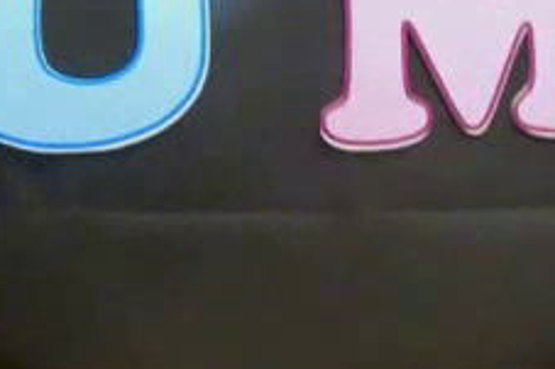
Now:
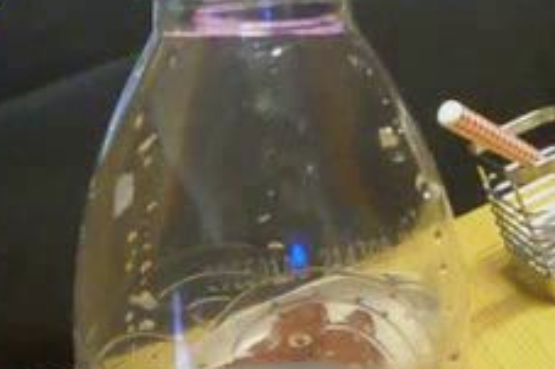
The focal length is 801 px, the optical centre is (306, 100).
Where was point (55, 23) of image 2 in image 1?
[213, 156]
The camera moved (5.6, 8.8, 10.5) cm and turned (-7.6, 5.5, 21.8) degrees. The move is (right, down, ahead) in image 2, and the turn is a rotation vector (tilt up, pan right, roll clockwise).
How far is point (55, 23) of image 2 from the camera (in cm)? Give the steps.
Match in image 1: (213, 156)
Lens distortion: too large to triangulate
Estimated depth: about 63.5 cm
